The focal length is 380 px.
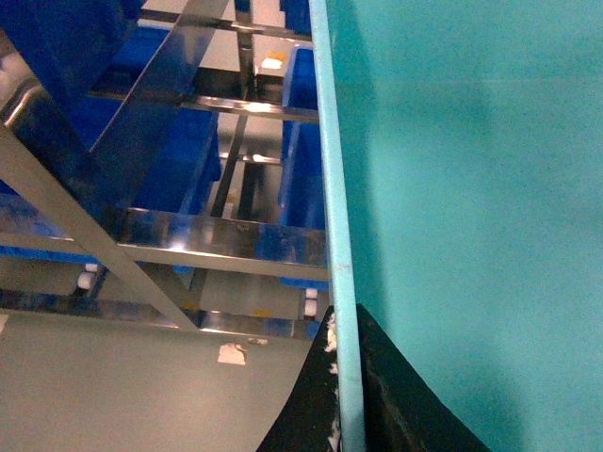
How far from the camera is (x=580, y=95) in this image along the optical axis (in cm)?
20.6

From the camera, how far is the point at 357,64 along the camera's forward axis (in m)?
0.199

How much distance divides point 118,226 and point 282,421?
30.7 centimetres

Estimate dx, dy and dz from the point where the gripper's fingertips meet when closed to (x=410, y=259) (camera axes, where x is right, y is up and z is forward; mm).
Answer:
(38, 11, 76)

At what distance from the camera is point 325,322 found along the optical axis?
8.5cm

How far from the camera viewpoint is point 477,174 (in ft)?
0.622

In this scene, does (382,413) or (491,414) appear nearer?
(382,413)

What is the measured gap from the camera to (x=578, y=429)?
0.155 meters

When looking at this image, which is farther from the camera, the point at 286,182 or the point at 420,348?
the point at 286,182

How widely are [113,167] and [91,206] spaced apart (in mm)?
50

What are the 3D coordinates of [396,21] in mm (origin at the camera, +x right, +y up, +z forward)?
(41, 101, 180)

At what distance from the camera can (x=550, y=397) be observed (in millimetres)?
159

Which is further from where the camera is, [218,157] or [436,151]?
[218,157]

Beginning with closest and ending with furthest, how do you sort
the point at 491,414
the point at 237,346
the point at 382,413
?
the point at 382,413
the point at 491,414
the point at 237,346

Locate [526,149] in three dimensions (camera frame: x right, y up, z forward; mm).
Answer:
(111, 44, 194)

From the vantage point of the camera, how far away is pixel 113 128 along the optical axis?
0.323 metres

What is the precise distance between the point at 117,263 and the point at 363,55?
0.286 m

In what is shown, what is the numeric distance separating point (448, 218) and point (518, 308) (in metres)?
0.051

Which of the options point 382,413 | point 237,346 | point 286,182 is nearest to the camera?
point 382,413

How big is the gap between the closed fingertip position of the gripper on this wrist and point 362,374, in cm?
2.3

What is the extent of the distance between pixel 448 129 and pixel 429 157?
0.80 inches

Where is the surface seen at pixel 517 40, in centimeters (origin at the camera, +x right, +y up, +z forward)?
(10.5, 9.7, 18.9)

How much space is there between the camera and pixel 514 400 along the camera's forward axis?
0.158m

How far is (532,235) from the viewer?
0.181 meters

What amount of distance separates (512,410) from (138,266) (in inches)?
12.93

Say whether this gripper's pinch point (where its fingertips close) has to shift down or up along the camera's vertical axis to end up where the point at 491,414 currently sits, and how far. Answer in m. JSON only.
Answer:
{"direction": "down", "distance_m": 0.053}

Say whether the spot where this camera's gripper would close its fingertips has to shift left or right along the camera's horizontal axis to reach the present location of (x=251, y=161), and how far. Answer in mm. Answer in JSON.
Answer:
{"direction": "left", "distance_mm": 164}
